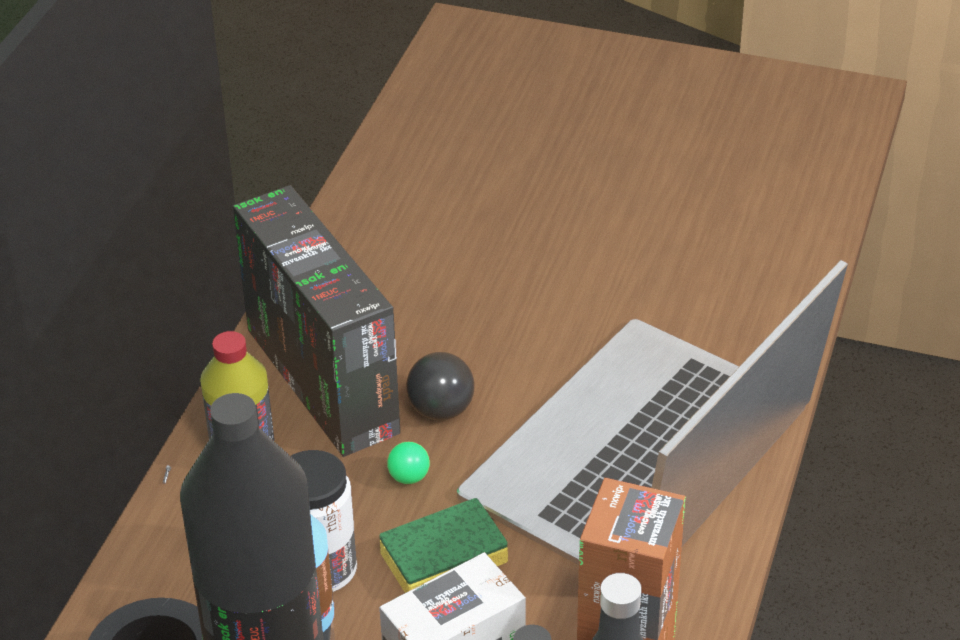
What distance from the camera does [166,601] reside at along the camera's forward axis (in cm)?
175.8

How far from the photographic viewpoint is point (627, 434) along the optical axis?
1952mm

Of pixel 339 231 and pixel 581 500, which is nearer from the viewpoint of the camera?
pixel 581 500

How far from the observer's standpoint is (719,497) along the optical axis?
6.175 ft

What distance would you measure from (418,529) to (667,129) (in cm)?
69.6

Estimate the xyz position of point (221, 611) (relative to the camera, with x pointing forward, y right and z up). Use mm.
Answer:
(1426, -181, -204)

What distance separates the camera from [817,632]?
2992 millimetres

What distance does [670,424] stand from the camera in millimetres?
1961

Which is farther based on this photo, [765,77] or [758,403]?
[765,77]

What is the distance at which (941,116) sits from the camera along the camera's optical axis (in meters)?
3.12

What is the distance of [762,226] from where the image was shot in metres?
2.20

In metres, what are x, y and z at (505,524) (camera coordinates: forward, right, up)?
(1.880, 0.024, -0.189)

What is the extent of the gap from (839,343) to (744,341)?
56.51 inches

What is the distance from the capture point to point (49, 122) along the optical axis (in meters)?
2.30

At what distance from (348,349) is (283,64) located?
2.32 metres

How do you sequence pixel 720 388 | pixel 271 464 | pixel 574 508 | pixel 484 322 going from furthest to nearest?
pixel 484 322 → pixel 574 508 → pixel 720 388 → pixel 271 464

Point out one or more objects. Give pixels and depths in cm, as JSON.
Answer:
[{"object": "bottle", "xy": [250, 533], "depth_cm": 136.8}, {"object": "ball", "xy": [440, 386], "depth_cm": 194.3}]

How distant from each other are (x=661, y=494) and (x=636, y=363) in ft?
1.39
